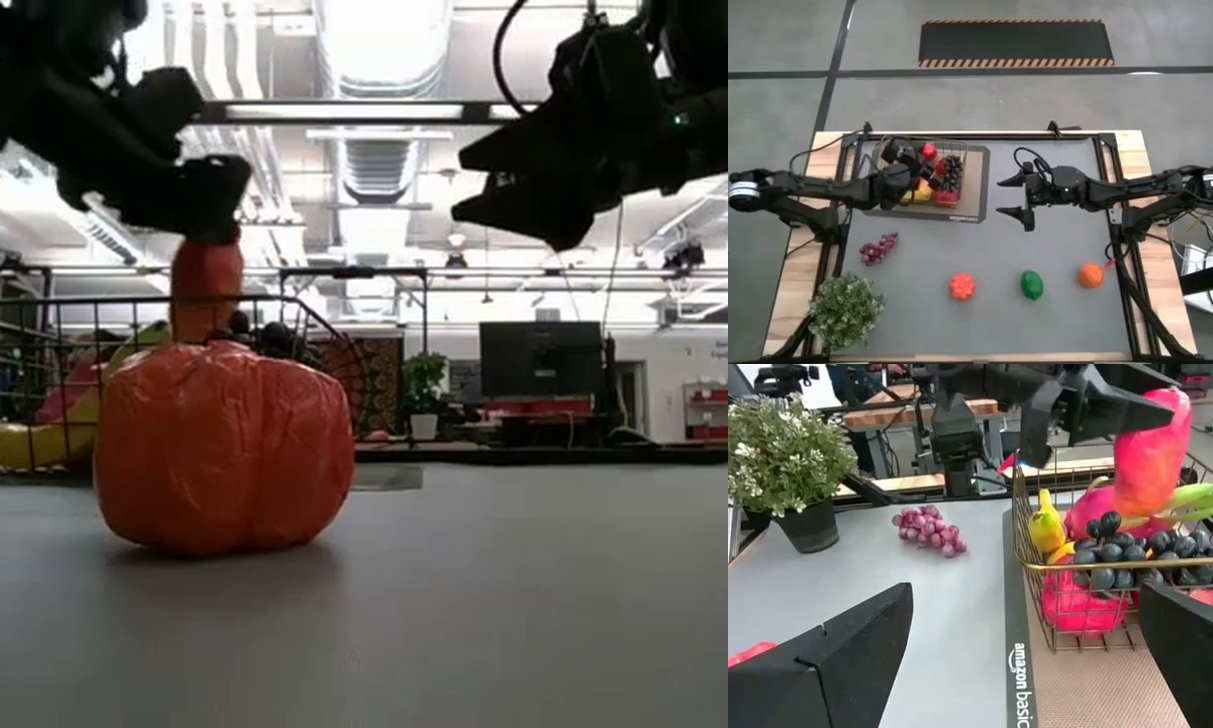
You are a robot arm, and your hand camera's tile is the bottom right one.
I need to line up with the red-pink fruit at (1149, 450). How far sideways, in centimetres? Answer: 11.2 cm to the right
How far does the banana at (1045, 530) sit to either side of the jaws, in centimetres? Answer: 3.7 cm to the right
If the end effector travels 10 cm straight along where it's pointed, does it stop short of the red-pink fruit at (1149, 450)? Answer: Yes
